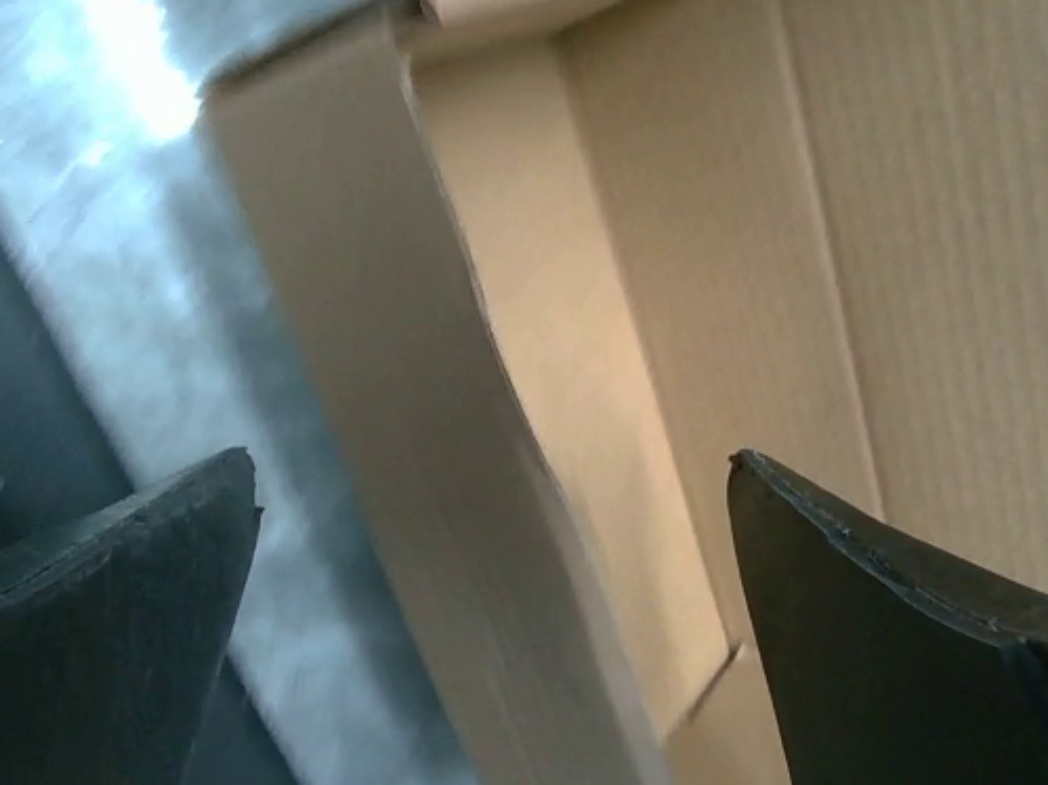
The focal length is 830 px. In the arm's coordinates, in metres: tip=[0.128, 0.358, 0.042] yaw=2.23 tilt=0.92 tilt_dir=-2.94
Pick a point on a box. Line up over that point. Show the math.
Box: at (618, 215)
Going straight down, the gripper lands at: (419, 444)
Gap right in the image ≈ 0.050 m
Gap up in the image ≈ 0.051 m
Image right, in the arm's axes = (cos(yaw), sin(yaw)) = (cos(2.23), sin(2.23)) = (-0.612, 0.790)
Image up, in the arm's axes = (-sin(yaw), cos(yaw)) = (-0.790, -0.612)
Move = gap right × image right + gap up × image up = 0.050 × (-0.612, 0.790) + 0.051 × (-0.790, -0.612) = (-0.071, 0.008) m
Goal = tip + move = (0.128, 0.358) + (-0.071, 0.008) = (0.057, 0.366) m
Distance to move = √((-0.071)² + 0.008²) = 0.071 m
Lined up to begin with (within 0.02 m)? 0.071 ≥ 0.02, so no
